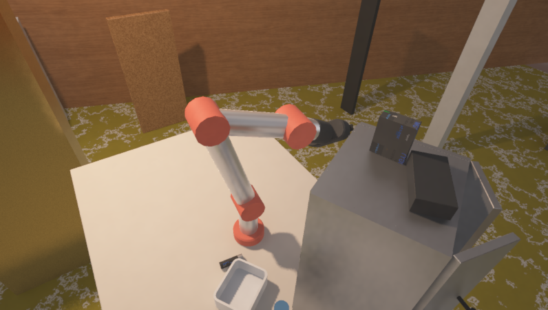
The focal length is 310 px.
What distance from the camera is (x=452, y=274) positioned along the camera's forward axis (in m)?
0.447

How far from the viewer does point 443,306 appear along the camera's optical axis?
56.9 centimetres

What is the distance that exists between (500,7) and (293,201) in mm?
1701

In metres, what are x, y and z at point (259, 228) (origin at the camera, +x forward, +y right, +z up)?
(0.970, -0.046, -0.231)

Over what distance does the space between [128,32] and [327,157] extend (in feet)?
5.607

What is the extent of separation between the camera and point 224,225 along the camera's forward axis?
101.7 centimetres

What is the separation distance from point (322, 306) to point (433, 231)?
0.371m

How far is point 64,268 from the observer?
1.651m

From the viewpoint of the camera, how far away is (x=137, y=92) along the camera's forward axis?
239.9 centimetres

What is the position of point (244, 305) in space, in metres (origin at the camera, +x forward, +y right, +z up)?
(0.823, -0.079, -0.402)

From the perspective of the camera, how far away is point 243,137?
1370 millimetres

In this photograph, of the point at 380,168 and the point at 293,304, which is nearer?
the point at 380,168

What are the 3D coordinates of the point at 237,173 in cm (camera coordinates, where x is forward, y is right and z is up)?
(75.9, -9.0, -4.5)

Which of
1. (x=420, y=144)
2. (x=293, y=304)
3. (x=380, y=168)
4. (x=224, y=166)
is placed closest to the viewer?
(x=380, y=168)

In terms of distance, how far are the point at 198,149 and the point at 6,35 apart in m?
0.720

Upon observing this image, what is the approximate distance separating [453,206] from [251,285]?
599 millimetres

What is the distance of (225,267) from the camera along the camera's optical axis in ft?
2.931

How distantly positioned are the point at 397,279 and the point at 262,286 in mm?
408

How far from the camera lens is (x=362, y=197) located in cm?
51.0

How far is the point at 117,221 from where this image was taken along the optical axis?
1.015m

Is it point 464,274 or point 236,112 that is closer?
point 464,274

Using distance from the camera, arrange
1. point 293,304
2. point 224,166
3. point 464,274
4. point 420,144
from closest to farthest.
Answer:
1. point 464,274
2. point 420,144
3. point 224,166
4. point 293,304

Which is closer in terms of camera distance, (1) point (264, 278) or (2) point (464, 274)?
(2) point (464, 274)
